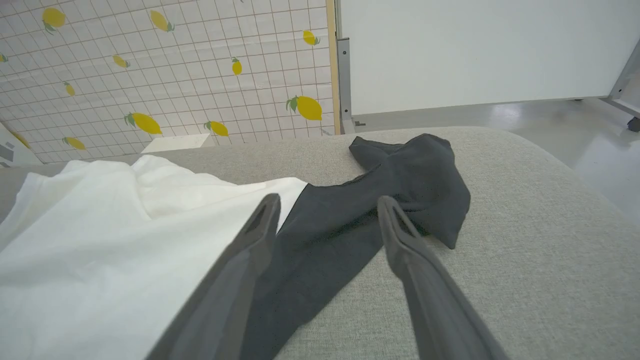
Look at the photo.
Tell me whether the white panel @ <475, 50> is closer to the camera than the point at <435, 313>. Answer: no
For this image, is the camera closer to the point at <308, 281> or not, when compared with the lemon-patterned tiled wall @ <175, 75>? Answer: yes
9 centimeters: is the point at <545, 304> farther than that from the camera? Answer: yes
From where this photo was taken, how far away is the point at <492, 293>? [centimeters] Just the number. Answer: 17.5
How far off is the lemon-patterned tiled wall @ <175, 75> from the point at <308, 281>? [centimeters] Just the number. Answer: 83.9
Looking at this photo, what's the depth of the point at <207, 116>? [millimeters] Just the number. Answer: 857
